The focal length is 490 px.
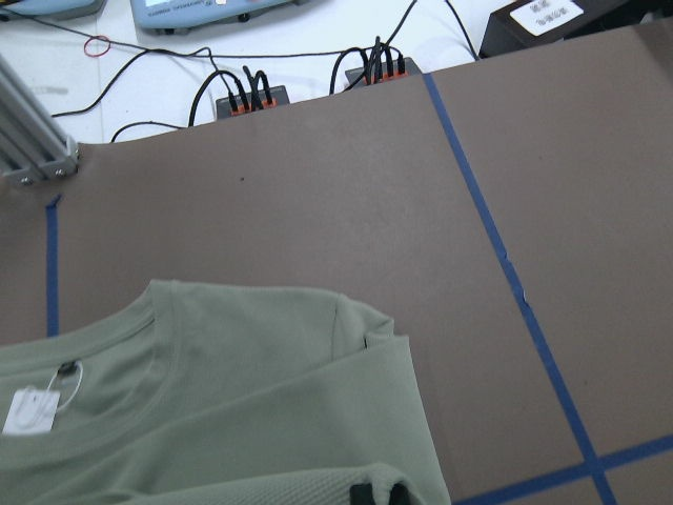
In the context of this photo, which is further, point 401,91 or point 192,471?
point 401,91

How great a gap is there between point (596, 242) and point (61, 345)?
0.48m

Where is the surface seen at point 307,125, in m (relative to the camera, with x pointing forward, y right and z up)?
(0.507, -0.031, 0.131)

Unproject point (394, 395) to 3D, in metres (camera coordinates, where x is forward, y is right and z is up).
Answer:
(0.388, 0.046, -0.115)

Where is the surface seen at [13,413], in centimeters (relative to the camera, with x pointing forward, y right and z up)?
(39.2, -26.3, -13.2)

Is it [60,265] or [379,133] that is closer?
[60,265]

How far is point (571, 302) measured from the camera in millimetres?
418

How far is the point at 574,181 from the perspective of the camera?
468 millimetres

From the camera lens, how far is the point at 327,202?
1.534 ft

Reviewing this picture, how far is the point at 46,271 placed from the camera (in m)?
0.45

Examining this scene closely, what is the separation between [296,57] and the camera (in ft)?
2.26

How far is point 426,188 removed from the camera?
470mm

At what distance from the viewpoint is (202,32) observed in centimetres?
71.6

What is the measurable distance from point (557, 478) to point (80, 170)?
19.97 inches

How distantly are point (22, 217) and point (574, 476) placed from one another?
533 millimetres

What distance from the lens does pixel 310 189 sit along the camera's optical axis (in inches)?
18.66

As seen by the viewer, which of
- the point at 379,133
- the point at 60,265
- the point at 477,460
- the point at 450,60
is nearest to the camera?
the point at 477,460

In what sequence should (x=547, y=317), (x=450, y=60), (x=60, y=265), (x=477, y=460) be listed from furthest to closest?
(x=450, y=60)
(x=60, y=265)
(x=547, y=317)
(x=477, y=460)

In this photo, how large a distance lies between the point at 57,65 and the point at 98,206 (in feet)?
1.19

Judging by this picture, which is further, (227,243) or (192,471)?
(227,243)

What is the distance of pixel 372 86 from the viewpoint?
20.72 inches

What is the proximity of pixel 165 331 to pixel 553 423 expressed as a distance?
32.4cm

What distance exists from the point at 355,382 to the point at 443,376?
0.07 meters
